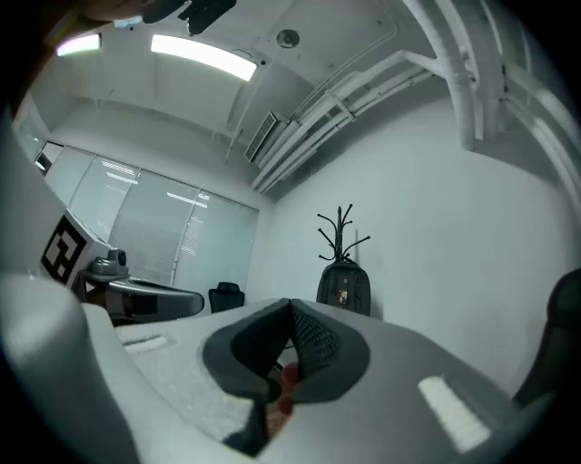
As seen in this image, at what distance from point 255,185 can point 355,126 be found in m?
1.874

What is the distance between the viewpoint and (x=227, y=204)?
2205 millimetres

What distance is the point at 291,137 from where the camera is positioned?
4.950 feet

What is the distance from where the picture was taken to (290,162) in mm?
1869

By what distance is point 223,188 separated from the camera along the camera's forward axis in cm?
221.0

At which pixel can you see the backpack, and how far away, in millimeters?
[342, 290], 723 millimeters

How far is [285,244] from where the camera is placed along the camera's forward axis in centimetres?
197.4

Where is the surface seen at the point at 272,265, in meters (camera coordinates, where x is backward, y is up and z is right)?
(-2.076, -0.543, -0.296)

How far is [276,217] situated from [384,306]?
2.126 m

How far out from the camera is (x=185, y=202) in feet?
5.924

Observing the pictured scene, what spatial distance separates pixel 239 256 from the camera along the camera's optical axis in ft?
6.951

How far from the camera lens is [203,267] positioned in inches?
69.21

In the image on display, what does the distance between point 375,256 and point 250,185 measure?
241.3 cm

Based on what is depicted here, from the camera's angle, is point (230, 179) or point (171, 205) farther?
point (230, 179)

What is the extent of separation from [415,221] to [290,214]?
1652 millimetres

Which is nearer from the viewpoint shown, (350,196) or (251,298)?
(350,196)

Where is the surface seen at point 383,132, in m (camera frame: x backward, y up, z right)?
(-1.083, 1.022, 0.950)

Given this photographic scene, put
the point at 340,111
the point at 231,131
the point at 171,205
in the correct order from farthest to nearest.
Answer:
the point at 231,131 → the point at 171,205 → the point at 340,111
